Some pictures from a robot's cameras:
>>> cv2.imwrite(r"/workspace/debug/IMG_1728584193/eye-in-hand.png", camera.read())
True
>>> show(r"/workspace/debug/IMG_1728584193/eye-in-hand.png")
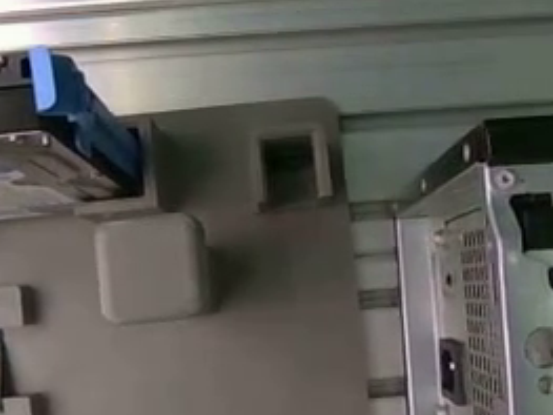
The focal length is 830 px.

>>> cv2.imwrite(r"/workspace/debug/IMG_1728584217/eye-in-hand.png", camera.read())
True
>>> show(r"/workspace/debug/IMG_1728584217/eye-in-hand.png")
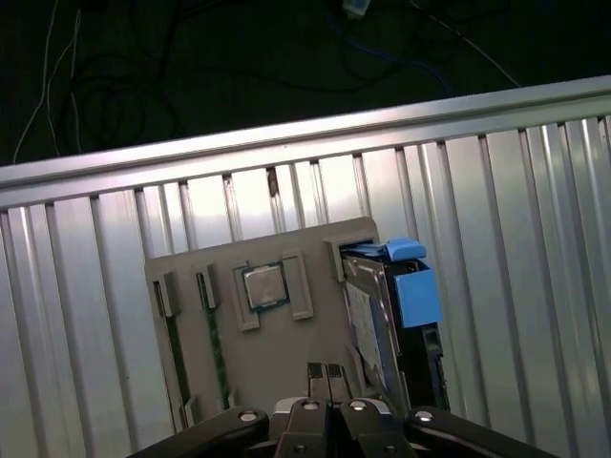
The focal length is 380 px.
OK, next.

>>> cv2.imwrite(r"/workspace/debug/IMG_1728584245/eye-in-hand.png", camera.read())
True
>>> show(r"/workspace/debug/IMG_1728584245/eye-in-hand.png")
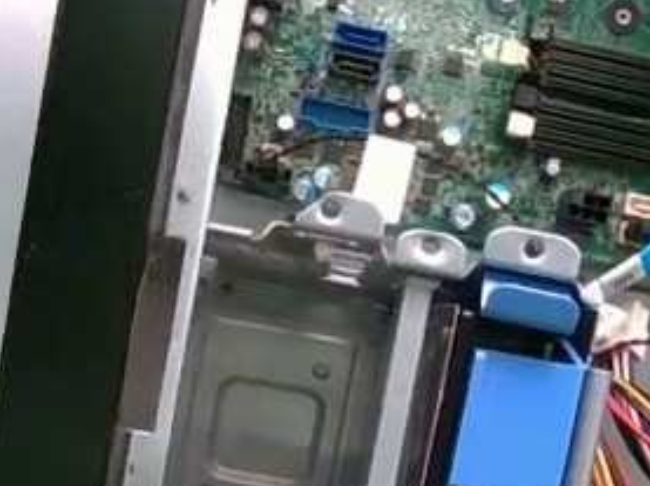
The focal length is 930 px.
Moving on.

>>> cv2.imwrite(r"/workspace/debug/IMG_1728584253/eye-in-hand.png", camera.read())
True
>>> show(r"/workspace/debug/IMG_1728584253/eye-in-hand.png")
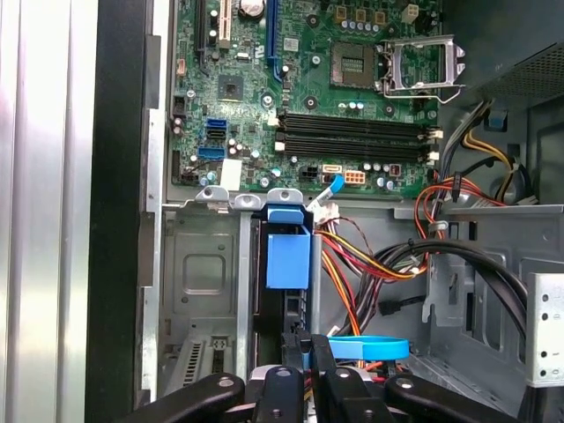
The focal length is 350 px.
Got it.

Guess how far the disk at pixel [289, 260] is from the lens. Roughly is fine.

17 cm

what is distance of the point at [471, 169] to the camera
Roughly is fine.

34 cm

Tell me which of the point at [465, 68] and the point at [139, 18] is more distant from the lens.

The point at [465, 68]

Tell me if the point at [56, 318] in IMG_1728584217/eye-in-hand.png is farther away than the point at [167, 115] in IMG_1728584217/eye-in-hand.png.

No

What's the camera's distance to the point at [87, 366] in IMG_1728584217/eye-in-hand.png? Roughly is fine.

33 cm

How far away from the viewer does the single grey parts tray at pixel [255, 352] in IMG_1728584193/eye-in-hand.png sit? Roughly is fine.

36 cm

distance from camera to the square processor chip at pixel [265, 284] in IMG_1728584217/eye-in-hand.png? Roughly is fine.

32 cm

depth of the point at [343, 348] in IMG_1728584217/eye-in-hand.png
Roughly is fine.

33 cm

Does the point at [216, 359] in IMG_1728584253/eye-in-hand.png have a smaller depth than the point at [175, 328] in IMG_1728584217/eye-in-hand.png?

Yes

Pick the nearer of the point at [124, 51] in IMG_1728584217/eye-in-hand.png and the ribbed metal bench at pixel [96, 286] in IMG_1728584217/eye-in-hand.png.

The ribbed metal bench at pixel [96, 286] in IMG_1728584217/eye-in-hand.png

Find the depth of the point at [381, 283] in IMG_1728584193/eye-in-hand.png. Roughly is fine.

37 cm

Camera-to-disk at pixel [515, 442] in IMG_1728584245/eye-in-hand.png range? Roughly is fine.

16 cm

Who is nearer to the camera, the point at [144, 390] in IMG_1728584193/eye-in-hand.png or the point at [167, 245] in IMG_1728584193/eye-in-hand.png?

The point at [167, 245] in IMG_1728584193/eye-in-hand.png

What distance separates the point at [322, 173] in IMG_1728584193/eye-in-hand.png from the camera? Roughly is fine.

33 cm

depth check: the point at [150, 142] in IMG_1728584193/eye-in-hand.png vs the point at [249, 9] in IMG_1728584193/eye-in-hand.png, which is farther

The point at [249, 9] in IMG_1728584193/eye-in-hand.png

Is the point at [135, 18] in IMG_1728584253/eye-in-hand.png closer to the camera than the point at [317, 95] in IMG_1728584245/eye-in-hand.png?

Yes

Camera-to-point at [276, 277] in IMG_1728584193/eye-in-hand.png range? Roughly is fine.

37 cm

